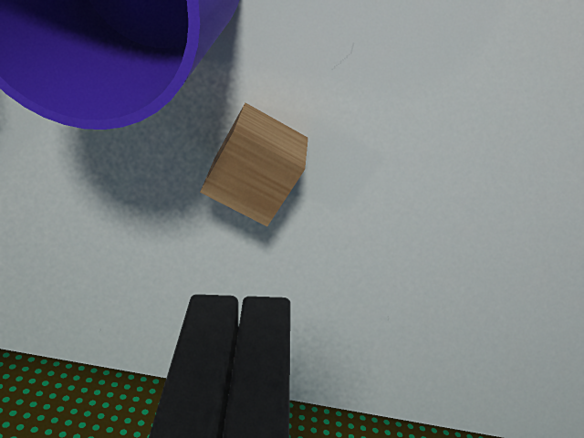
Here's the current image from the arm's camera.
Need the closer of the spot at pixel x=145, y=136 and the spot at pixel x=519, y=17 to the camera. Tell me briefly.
the spot at pixel x=519, y=17
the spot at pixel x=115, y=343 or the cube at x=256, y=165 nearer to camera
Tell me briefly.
Should be the cube at x=256, y=165.
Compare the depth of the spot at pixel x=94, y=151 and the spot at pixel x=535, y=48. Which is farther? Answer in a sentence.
I think the spot at pixel x=94, y=151.
